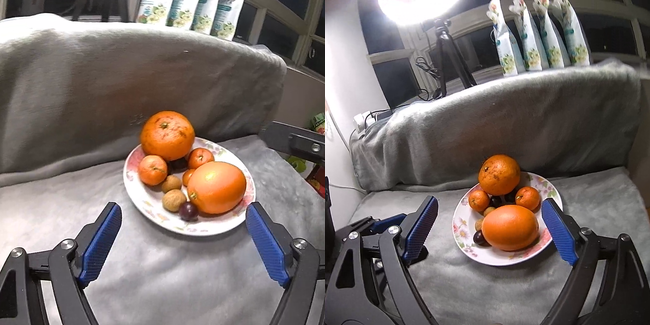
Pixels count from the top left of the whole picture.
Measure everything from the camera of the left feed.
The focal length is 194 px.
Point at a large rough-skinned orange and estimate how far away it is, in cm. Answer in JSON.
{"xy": [167, 135], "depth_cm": 24.2}
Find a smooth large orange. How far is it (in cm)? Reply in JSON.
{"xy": [216, 187], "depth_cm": 20.7}
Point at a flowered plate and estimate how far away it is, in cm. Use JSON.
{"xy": [203, 228], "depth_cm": 19.9}
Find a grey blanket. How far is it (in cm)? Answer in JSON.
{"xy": [61, 94], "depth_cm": 17.9}
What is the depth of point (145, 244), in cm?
19.2
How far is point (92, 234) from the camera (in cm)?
8.2
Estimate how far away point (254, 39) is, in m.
1.158
